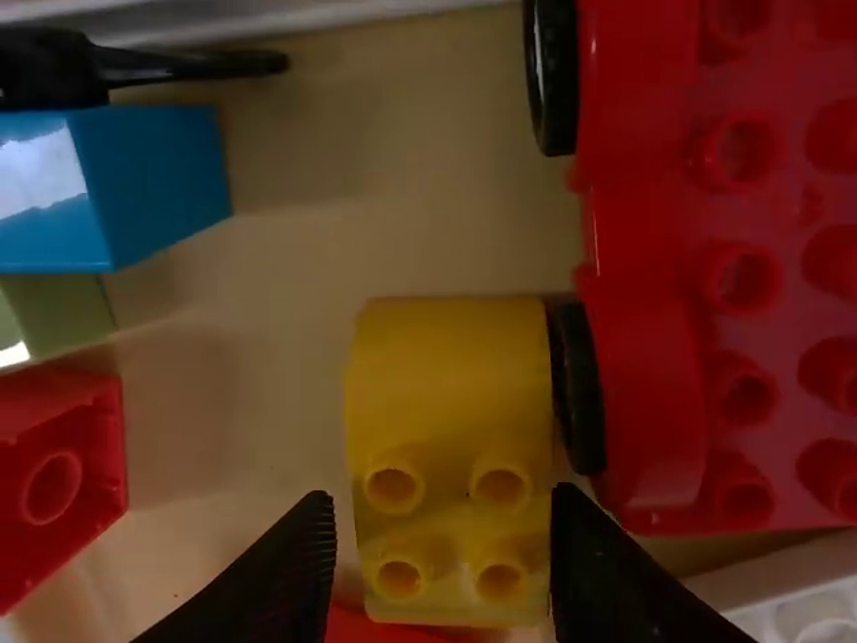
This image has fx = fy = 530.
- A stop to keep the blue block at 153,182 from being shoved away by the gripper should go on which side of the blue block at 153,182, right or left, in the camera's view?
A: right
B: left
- B
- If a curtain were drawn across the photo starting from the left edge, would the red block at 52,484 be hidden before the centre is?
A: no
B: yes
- B
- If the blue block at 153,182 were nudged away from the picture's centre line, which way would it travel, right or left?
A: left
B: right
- A
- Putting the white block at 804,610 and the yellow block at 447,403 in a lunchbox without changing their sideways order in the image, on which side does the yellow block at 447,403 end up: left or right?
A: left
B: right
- A
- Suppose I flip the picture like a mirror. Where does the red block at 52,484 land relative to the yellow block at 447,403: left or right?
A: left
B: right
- B
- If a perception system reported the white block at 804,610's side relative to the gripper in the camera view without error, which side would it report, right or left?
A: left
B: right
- B
